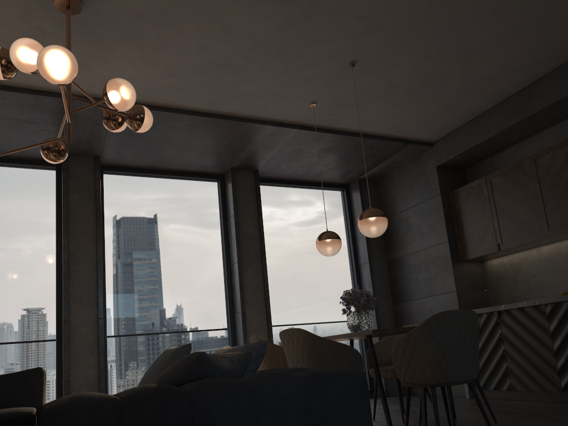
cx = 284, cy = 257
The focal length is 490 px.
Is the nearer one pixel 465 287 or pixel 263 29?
pixel 263 29

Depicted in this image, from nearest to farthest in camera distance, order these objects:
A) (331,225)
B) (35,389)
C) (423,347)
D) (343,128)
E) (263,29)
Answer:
(35,389) < (423,347) < (263,29) < (343,128) < (331,225)

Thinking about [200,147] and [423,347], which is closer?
[423,347]

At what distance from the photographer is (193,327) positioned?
228 inches

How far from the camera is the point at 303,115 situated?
16.6 ft

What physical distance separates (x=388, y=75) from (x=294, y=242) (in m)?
2.73

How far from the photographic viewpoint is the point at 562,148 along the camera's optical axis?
15.4ft

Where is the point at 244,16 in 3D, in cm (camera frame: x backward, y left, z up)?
(-352, 28, 173)

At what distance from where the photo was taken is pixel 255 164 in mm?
6091

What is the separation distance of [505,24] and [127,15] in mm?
2885

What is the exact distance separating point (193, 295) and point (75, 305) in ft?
4.42

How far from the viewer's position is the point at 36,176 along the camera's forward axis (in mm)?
5402

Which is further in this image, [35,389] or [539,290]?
[539,290]

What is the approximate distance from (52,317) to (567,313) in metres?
5.05

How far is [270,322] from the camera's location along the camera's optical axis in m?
5.89

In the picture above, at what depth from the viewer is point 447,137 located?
584 cm

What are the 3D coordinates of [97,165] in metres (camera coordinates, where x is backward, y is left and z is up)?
(-5.41, 2.06, 1.02)

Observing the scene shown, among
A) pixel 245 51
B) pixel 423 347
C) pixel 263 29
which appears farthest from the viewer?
pixel 245 51

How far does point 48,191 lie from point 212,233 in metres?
1.91

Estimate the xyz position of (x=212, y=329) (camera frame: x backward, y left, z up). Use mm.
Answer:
(-5876, 855, -862)

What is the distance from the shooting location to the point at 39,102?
4280mm

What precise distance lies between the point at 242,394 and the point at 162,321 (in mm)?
4229

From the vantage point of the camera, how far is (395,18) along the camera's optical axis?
3.69 metres
